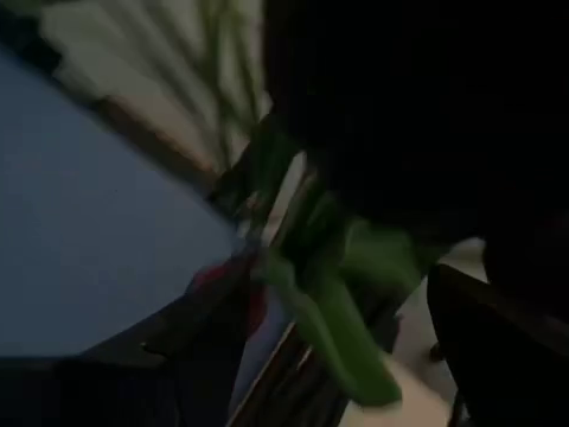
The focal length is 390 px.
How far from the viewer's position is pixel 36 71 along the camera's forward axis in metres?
0.431

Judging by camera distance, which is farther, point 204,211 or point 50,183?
point 204,211

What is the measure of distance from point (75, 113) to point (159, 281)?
21.2 centimetres

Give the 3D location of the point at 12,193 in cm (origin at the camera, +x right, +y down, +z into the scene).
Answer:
(-23.7, -1.7, 34.7)

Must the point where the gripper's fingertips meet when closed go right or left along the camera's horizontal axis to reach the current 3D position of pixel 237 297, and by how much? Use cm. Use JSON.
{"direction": "left", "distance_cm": 2.8}

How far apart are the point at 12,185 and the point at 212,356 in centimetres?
36.1

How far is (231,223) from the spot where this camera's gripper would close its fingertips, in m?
0.327

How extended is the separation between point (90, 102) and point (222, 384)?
440mm

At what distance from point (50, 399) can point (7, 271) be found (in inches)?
13.34

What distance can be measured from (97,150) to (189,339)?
1.303 feet

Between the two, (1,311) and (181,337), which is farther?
(1,311)

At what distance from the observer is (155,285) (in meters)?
0.354

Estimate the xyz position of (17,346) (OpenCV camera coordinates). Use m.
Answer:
(-0.193, 0.097, 0.287)

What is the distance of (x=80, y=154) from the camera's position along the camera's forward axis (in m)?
0.397

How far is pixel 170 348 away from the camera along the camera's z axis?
61mm

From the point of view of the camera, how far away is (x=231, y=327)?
0.285 feet

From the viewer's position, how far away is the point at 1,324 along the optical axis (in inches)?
11.46

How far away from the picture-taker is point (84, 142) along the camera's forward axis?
1.336 feet

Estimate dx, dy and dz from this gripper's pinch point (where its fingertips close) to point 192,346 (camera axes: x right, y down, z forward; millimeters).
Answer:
(-33, 2, -43)

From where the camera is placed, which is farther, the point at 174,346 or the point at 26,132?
the point at 26,132

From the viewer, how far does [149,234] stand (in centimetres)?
37.9

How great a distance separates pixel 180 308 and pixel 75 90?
1.464 feet

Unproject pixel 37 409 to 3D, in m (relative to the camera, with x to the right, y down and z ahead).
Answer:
(-0.023, 0.019, 0.037)

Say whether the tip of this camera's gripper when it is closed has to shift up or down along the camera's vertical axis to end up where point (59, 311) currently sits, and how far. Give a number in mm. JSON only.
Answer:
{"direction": "down", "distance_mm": 57}

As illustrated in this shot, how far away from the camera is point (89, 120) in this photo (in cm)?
42.5

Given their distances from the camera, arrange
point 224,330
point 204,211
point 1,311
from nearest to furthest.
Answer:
point 224,330 → point 1,311 → point 204,211

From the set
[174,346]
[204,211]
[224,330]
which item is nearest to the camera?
[174,346]
